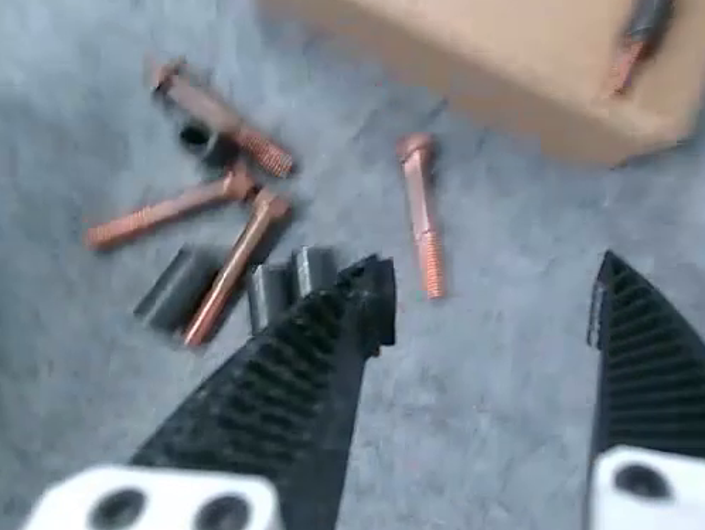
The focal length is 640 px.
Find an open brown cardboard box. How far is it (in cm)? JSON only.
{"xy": [466, 72], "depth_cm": 25.3}
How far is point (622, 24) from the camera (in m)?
0.308
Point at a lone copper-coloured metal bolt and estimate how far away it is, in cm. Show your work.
Location: (419, 216)
Edge pixels: (415, 133), (429, 297)
Size in the image = √((429 − 415)² + (297 − 133)²) = 165 px
Actual size ≈ 7.1 cm
Depth = focal length × actual size ÷ size in the image = 640 × 7.1 ÷ 165 = 27.5 cm
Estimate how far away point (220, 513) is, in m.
0.076
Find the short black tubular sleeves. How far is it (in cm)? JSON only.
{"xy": [269, 296], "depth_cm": 26.1}
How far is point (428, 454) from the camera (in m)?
0.270
